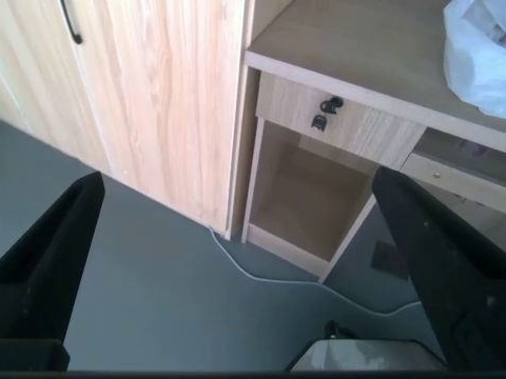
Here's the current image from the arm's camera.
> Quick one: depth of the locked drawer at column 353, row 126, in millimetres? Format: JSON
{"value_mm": 628}
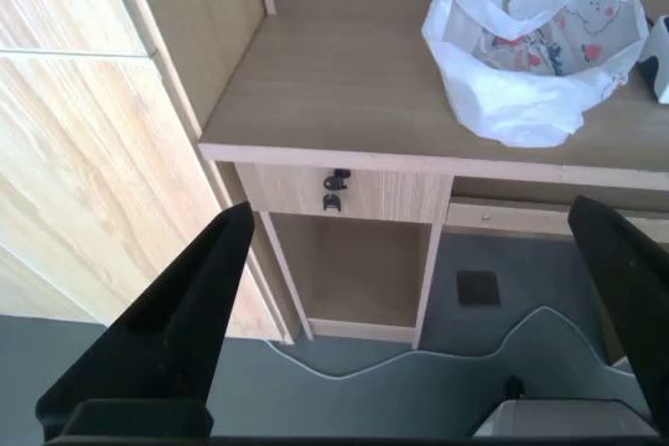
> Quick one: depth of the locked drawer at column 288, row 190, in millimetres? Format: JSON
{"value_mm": 574}
